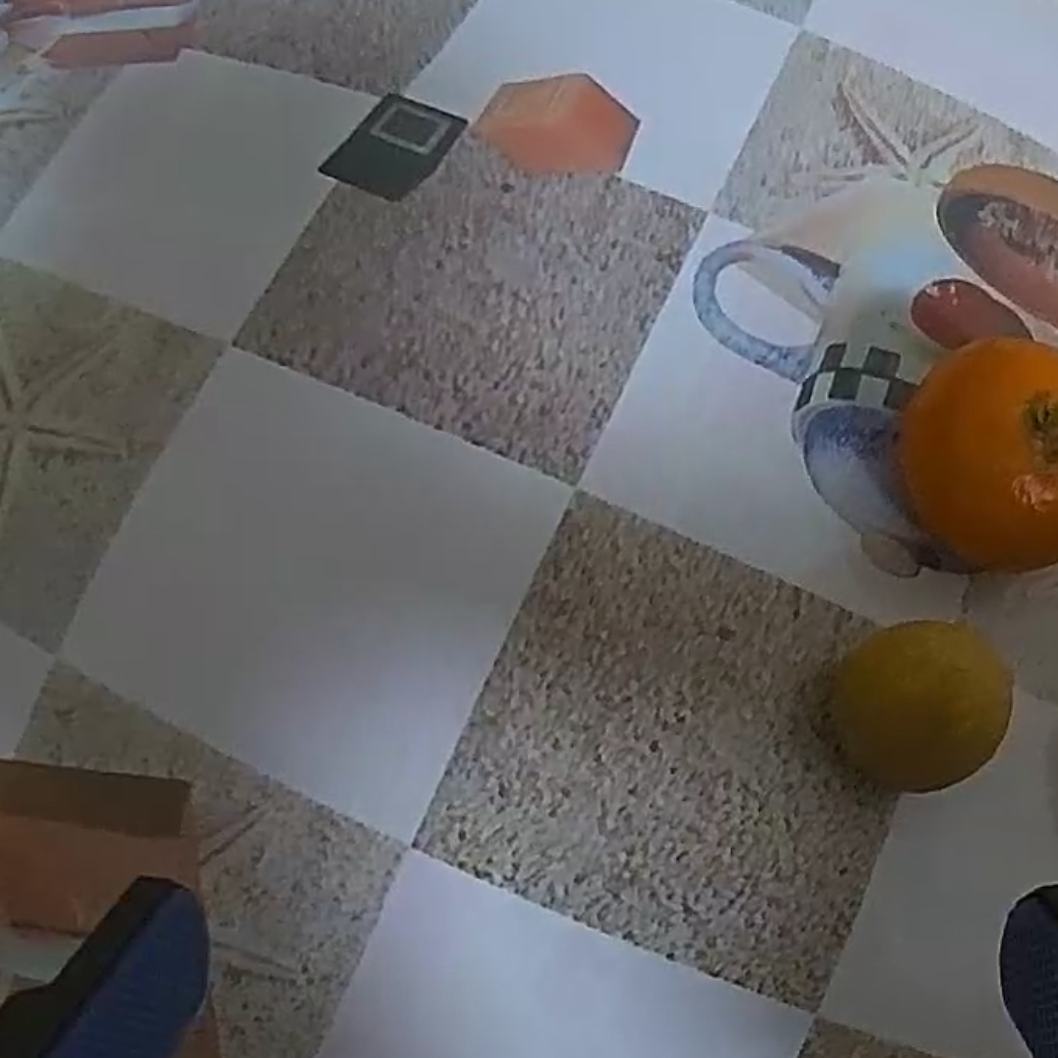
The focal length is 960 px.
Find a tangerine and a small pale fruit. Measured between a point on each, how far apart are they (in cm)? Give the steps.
Tangerine: pixel (1008, 460), depth ≈ 12.9 cm
Small pale fruit: pixel (921, 700), depth ≈ 12.7 cm
Difference in the image plane ≈ 3.7 cm
Depth difference = 12.9 - 12.7 = 0.2 cm
Straight-line distance = √(difference in the image plane² + depth difference²) = √(3.7² + 0.2²) = 3.7 cm
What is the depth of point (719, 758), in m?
0.143
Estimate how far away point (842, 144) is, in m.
0.175
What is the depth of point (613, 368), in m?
0.158
